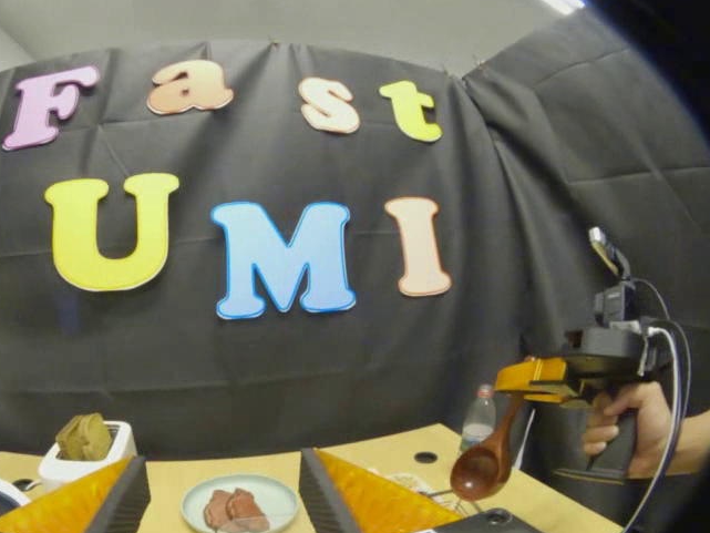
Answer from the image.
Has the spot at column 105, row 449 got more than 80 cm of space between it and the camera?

no

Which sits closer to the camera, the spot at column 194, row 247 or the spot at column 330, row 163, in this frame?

the spot at column 194, row 247

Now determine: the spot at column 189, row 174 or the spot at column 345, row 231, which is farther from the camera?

the spot at column 345, row 231

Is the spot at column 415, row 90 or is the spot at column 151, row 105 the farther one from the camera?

the spot at column 415, row 90

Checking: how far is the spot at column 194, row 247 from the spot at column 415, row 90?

96.4 cm

